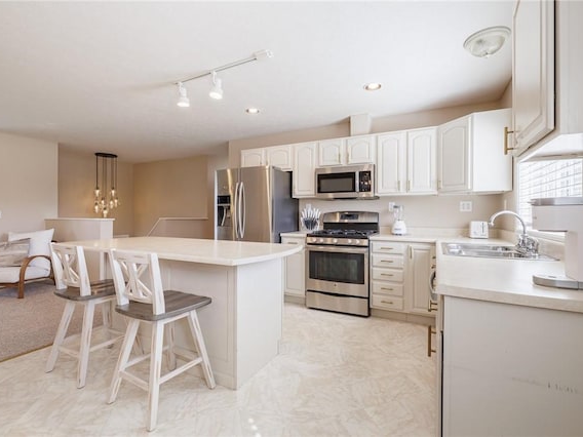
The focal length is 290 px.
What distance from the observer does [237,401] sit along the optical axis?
1756 millimetres

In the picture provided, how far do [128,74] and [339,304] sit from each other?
316 centimetres

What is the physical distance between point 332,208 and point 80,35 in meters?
3.11

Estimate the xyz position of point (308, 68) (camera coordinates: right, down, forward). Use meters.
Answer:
(0.15, -1.32, 2.55)

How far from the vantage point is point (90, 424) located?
1.57 metres

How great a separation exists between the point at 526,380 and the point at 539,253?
4.26ft

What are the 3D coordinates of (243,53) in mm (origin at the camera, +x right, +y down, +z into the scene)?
(-380, -1322, 2344)

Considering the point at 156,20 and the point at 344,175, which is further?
the point at 344,175

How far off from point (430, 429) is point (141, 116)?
440cm

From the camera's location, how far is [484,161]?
2715 mm

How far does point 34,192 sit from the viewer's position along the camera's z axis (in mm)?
5192

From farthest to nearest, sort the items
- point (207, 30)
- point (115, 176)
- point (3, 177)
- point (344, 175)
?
point (115, 176), point (3, 177), point (344, 175), point (207, 30)

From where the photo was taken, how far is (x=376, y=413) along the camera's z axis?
1651mm

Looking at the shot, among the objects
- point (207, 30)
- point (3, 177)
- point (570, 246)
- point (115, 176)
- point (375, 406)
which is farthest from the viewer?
point (115, 176)

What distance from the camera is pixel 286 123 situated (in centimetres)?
412

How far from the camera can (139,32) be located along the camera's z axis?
209 cm

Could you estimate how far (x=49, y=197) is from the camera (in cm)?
539

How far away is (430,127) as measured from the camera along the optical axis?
3.21 metres

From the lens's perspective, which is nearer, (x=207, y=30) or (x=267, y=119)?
(x=207, y=30)

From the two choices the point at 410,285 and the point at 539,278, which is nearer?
the point at 539,278

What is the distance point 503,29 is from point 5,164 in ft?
22.2

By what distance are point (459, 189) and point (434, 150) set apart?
56 cm

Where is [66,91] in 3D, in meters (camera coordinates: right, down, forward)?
(-2.39, -1.35, 3.15)
